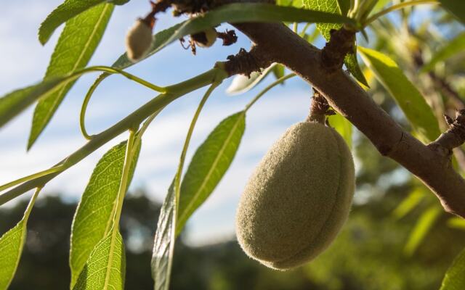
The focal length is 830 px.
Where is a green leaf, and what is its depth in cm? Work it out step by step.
Location: (97, 206)
Endpoints: (71, 286), (125, 141)
Size in the image = √((125 − 71)² + (286 − 141)²) = 155 px
Real size ≈ 4.1 cm
Distance = focal length × real size / size in the image = 830 × 4.1 / 155 = 22.0 cm
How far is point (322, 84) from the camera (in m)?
0.182
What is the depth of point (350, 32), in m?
0.177
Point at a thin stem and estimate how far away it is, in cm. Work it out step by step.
Location: (124, 177)
Endpoints: (115, 228), (133, 130)
Size in the image = √((133 − 115)² + (228 − 130)²) = 100 px
Real size ≈ 2.3 cm
Distance = focal length × real size / size in the image = 830 × 2.3 / 100 = 19.1 cm
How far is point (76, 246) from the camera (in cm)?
21.8
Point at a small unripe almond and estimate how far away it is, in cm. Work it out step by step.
Location: (297, 197)
Endpoints: (264, 264), (332, 129)
Size in the image = √((332 − 264)² + (264 − 129)²) = 151 px
Real size ≈ 3.6 cm
Distance = focal length × real size / size in the image = 830 × 3.6 / 151 = 19.8 cm
